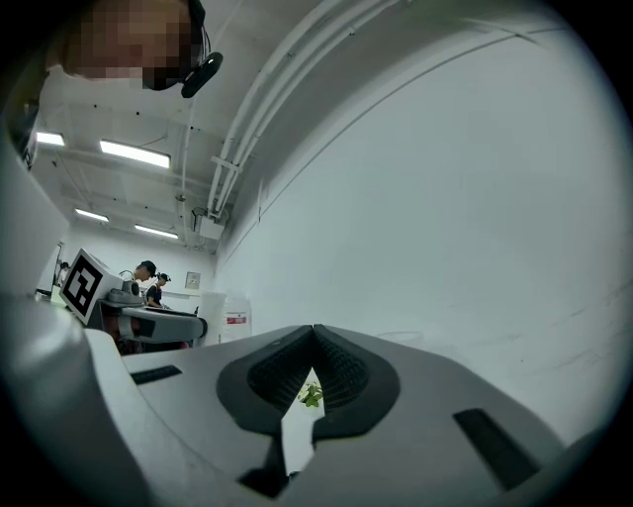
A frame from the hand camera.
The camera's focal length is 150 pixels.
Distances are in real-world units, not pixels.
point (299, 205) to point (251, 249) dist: 0.96 metres
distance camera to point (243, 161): 1.63 metres
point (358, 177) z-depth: 0.65 metres
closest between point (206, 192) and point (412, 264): point (412, 264)
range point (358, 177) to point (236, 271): 2.08 metres
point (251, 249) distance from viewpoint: 1.67 metres
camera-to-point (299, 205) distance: 1.02 metres
